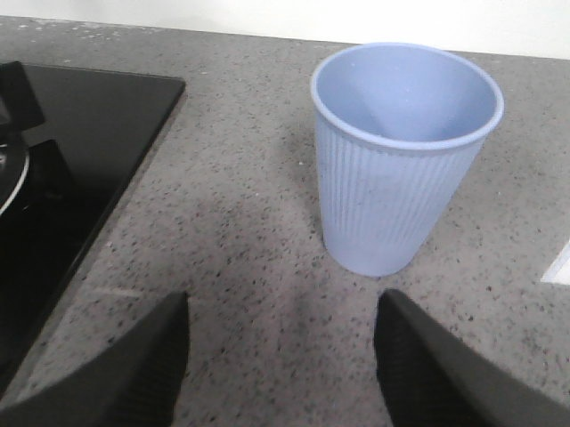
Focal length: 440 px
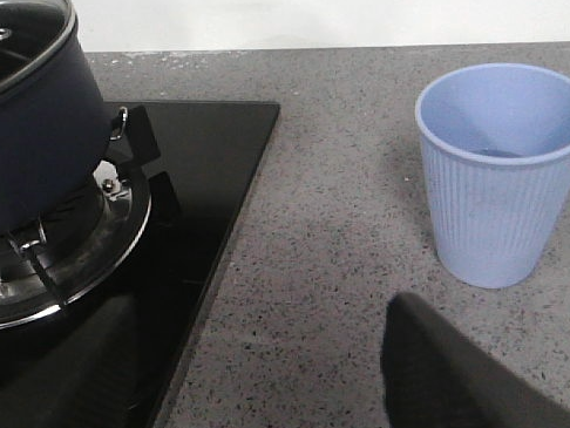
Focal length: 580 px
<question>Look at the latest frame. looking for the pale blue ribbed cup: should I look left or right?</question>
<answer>Right</answer>
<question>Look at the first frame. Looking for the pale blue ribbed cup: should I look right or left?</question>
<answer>Right</answer>
